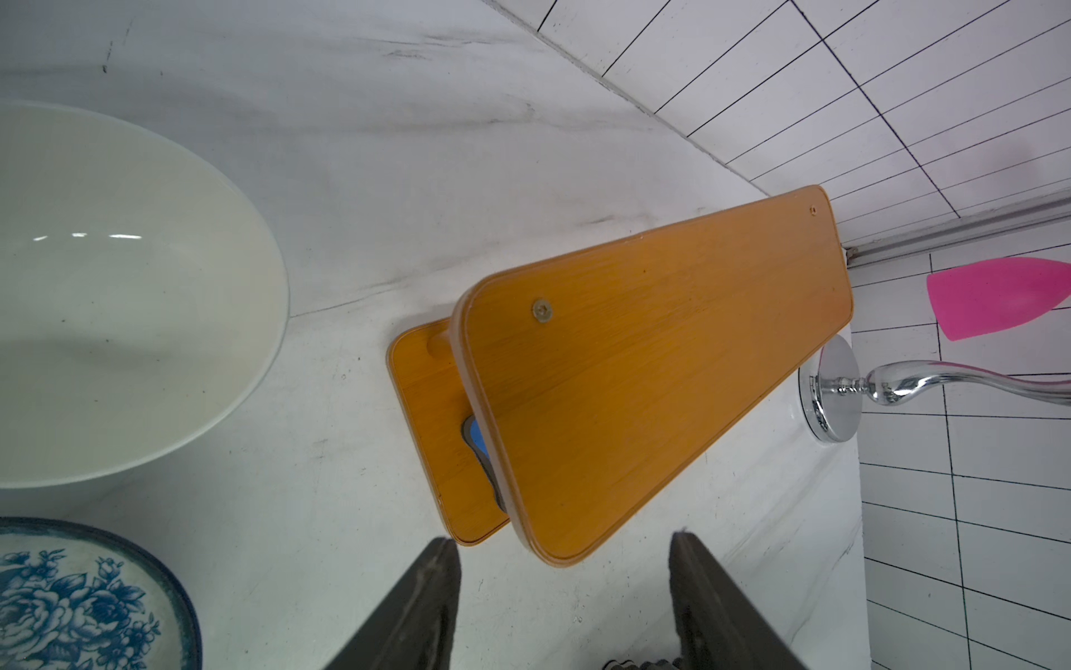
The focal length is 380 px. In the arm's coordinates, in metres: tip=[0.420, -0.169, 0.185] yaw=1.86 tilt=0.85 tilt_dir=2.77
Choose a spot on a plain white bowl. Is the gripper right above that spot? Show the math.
Plain white bowl: at (146, 298)
Where the gripper would land: (507, 524)
Offset right in the image: about -0.117 m
Offset up in the image: about 0.080 m
Image right, in the arm's axes = (cos(yaw), sin(yaw)) = (cos(1.86), sin(1.86)) = (-0.285, 0.958)
Image up, in the arm's axes = (-sin(yaw), cos(yaw)) = (-0.958, -0.285)
Move = offset right * image right + offset up * image up = -0.117 * (-0.285, 0.958) + 0.080 * (-0.958, -0.285) = (-0.043, -0.135) m
New position = tip + move = (0.420, -0.169) + (-0.043, -0.135) = (0.377, -0.304) m
Distance to move = sqrt((-0.043)^2 + (-0.135)^2) = 0.142 m
Lined up (within 0.02 m)? 0.142 >= 0.02, so no
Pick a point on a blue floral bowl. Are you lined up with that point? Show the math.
Blue floral bowl: at (120, 617)
Where the gripper would land: (507, 524)
Offset right in the image: about -0.108 m
Offset up in the image: about -0.046 m
Image right, in the arm's axes = (cos(yaw), sin(yaw)) = (cos(1.86), sin(1.86)) = (-0.285, 0.958)
Image up, in the arm's axes = (-sin(yaw), cos(yaw)) = (-0.958, -0.285)
Move = offset right * image right + offset up * image up = -0.108 * (-0.285, 0.958) + (-0.046) * (-0.958, -0.285) = (0.075, -0.090) m
New position = tip + move = (0.420, -0.169) + (0.075, -0.090) = (0.495, -0.259) m
Distance to move = sqrt(0.075^2 + (-0.090)^2) = 0.117 m
Lined up (within 0.02 m)? 0.117 >= 0.02, so no
